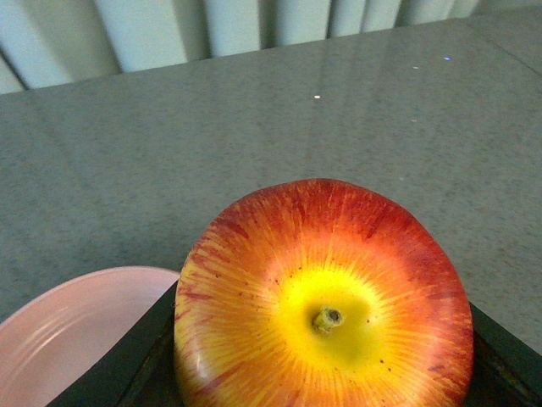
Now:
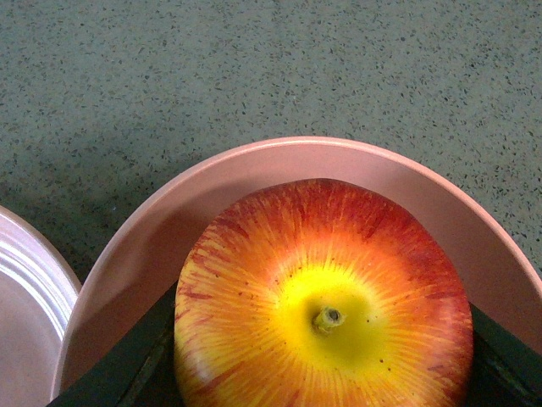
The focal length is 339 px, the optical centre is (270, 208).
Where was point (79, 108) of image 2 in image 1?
hidden
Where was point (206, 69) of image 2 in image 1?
hidden
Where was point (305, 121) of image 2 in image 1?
hidden
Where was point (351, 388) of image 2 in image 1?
moved
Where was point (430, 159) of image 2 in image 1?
hidden
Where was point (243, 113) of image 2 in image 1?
hidden
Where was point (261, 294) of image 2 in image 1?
moved
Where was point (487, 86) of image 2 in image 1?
[456, 209]
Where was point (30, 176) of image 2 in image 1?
hidden
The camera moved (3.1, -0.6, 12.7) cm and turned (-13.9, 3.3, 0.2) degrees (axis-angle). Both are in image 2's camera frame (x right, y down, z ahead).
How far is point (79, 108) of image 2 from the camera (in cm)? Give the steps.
Same point in image 1: hidden, so can't triangulate
Estimated depth ≈ 18.0 cm
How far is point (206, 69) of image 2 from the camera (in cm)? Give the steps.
Same point in image 1: hidden, so can't triangulate
Estimated depth ≈ 19.7 cm
